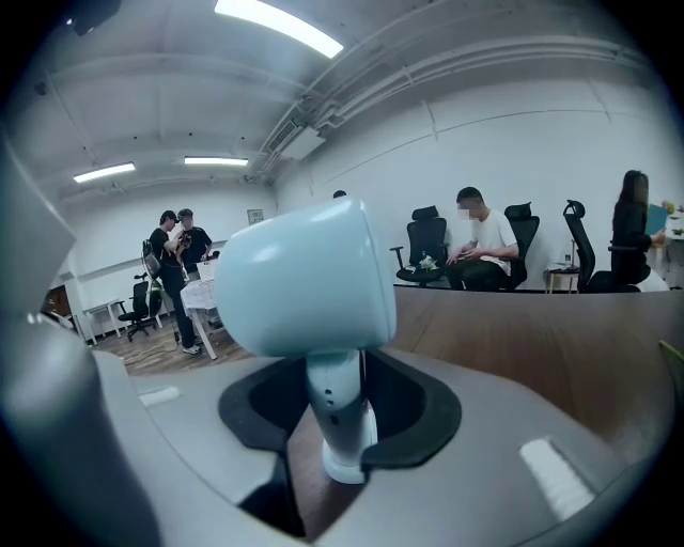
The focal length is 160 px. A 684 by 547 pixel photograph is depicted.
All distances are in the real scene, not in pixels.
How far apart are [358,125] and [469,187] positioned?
2.243m

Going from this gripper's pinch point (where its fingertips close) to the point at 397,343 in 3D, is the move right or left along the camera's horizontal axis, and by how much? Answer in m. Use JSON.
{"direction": "right", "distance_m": 0.090}

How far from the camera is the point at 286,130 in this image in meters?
2.161

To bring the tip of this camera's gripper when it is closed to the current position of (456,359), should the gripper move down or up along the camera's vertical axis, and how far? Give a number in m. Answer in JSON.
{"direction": "down", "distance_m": 0.063}

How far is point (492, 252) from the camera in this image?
99.7 cm

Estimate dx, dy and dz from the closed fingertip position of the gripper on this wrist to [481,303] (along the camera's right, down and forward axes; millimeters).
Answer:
(285, 23, 150)

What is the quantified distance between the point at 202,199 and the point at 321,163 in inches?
117.95

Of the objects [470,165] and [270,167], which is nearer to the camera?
[470,165]

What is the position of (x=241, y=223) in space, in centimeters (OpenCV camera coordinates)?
(-268.5, -112.7, 383.8)

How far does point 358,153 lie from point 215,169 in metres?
3.320

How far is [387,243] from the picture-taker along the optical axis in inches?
95.64

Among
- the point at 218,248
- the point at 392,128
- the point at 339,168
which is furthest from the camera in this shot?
the point at 218,248

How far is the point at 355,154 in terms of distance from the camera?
8.003 feet

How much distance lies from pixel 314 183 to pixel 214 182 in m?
2.668

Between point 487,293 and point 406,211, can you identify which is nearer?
point 487,293

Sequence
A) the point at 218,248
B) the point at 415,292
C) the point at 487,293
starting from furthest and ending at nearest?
the point at 218,248, the point at 415,292, the point at 487,293

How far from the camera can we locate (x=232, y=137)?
2355mm

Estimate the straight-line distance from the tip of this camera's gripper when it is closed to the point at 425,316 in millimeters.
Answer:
239

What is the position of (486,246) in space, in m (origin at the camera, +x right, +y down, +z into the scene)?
(1.240, -0.168, 1.099)

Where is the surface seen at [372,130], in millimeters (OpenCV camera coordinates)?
(494, -2162, 2113)

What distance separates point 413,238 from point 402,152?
1257mm

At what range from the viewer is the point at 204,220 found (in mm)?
3133

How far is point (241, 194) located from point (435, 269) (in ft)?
15.579

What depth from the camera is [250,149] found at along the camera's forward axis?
2.836m

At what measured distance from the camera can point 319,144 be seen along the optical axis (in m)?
2.649

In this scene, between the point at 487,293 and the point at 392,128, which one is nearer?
the point at 487,293

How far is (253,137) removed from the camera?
258.3 cm
